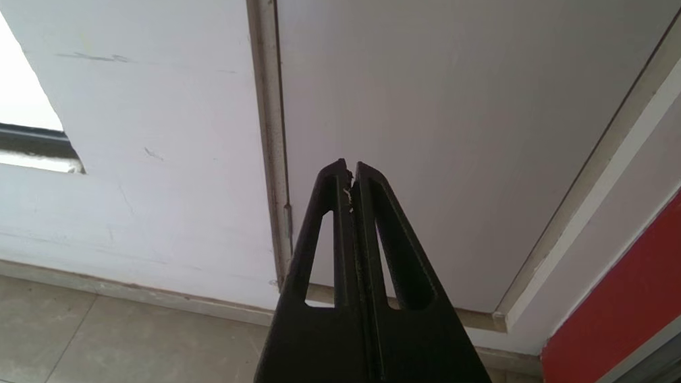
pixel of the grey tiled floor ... 46,345
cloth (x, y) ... No cloth in view.
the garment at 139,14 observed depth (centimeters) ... No garment visible.
